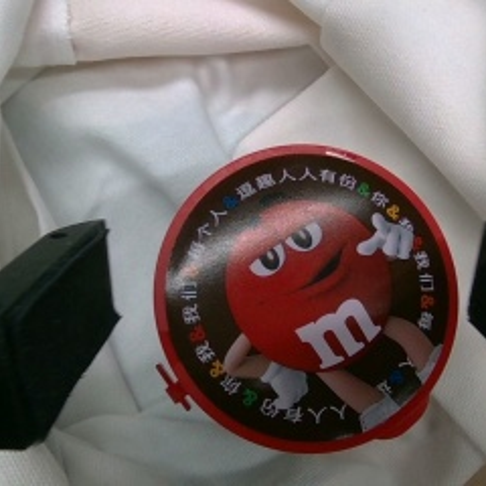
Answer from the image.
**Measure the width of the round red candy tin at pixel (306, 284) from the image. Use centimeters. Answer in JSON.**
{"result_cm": 6.2}

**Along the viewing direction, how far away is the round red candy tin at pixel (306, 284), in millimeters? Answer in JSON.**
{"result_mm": 89}

